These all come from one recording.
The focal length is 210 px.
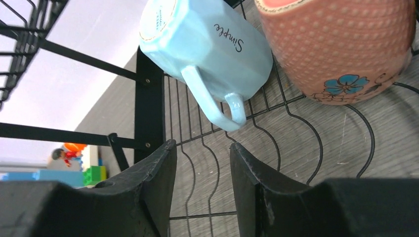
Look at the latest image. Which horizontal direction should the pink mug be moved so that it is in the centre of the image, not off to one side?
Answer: Left.
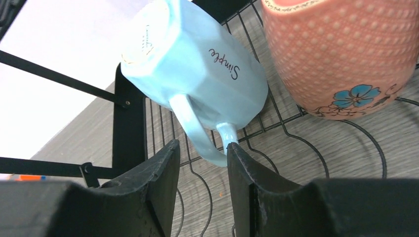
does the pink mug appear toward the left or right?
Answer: Right.
